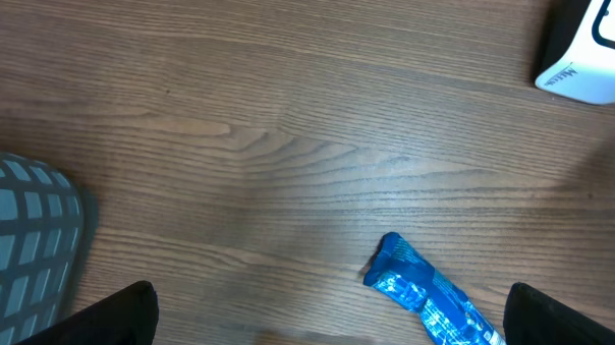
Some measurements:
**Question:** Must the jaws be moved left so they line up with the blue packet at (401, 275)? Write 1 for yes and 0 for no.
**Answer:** 0

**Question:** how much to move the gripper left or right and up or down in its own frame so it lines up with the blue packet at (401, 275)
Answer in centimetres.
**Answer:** Shift 7.0 centimetres right and 13.9 centimetres down.

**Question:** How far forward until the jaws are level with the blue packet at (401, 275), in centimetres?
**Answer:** Around 16.8 centimetres to go.

